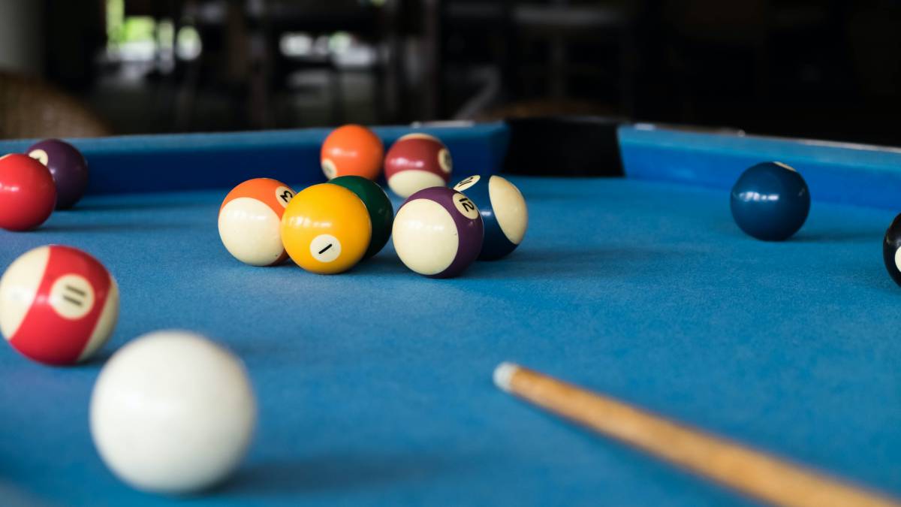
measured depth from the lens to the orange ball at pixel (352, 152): 1.21 metres
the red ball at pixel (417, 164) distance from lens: 1.17 metres
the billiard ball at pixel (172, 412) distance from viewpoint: 0.61 metres
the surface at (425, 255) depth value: 0.88 metres
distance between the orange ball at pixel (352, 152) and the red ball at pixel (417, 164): 0.07 metres
